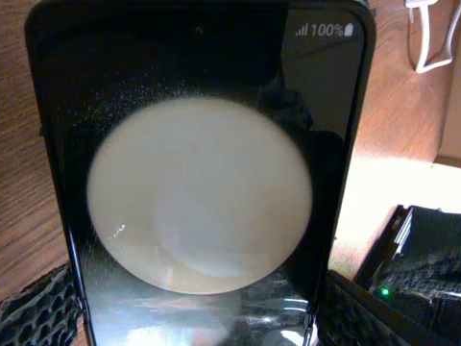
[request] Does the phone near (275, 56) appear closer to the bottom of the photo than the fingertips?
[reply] No.
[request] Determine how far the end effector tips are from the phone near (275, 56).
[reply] Roughly 7 cm.
